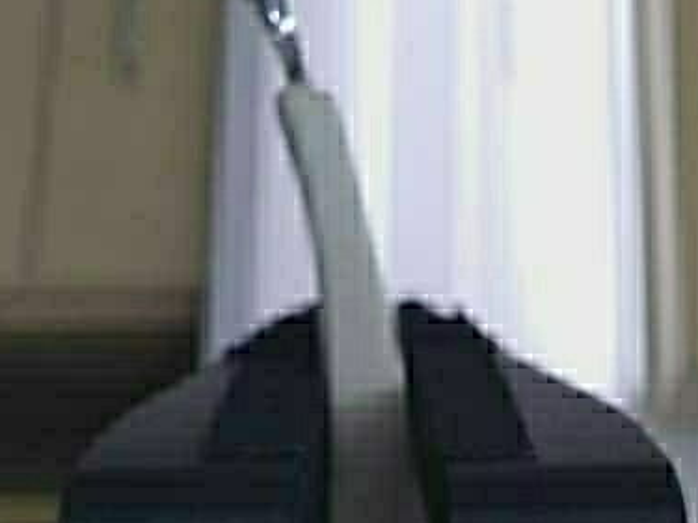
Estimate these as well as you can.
What is the direct line distance between the spot at (10, 84) and the spot at (164, 183) (cm)?
about 15.1 centimeters
What is the direct line distance between the spot at (175, 41) and the spot at (300, 276) (cm)?
about 21.1 centimeters
What distance separates the spot at (287, 270) from the camera (cm)?
about 83.2 centimeters
Camera distance of the spot at (164, 183) (cm)?
about 88.0 centimeters
How far from the camera would you say the spot at (175, 41) is (cm)?
about 91.0 centimeters
What is the depth value of the spot at (300, 276) (cm)?
about 82.7 centimeters
I'd like the distance from the camera to the spot at (10, 84). [cm]
about 93.1 centimeters
